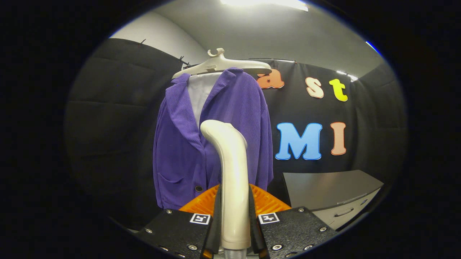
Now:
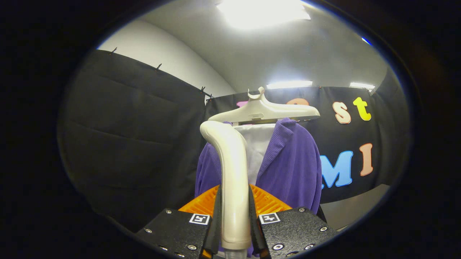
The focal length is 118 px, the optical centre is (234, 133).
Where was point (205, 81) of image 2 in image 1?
[184, 51]
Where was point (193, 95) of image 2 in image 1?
[171, 63]
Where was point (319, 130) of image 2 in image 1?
[288, 99]
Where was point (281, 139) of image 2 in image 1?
[224, 80]
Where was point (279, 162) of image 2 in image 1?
[220, 99]
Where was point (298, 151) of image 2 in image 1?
[239, 91]
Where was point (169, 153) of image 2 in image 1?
[142, 116]
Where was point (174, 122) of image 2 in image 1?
[149, 87]
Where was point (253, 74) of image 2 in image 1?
[236, 48]
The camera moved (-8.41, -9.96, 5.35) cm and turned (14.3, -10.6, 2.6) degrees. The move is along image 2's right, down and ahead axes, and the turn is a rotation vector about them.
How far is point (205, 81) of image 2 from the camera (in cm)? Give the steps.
In image 1: (184, 51)
Lens distortion: too large to triangulate
Depth by eye ≈ 194.4 cm
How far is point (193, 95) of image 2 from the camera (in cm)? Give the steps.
In image 1: (171, 63)
Lens distortion: too large to triangulate
Depth by eye ≈ 113.5 cm
